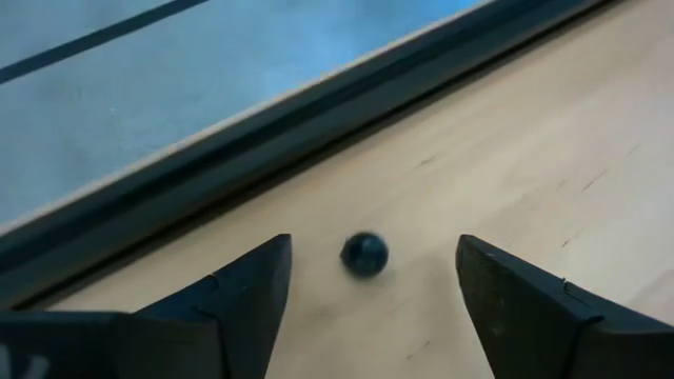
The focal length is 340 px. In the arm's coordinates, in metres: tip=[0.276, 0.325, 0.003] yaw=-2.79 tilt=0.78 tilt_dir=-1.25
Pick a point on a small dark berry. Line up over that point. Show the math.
Small dark berry: pixel (364, 254)
Spot straight below the gripper: (371, 252)
Gap right in the image ≈ -0.003 m
Gap up in the image ≈ -0.001 m
Image right, in the arm's axes = (cos(yaw), sin(yaw)) = (cos(-2.79), sin(-2.79)) = (-0.939, -0.344)
Image up, in the arm's axes = (-sin(yaw), cos(yaw)) = (0.344, -0.939)
Move = gap right × image right + gap up × image up = -0.003 × (-0.939, -0.344) + (-0.001) × (0.344, -0.939) = (0.002, 0.002) m
Target = tip + move = (0.276, 0.325) + (0.002, 0.002) = (0.278, 0.327) m
Distance to move = √(0.002² + 0.002²) = 0.003 m
Lined up already (within 0.02 m)? 0.003 < 0.02, so yes
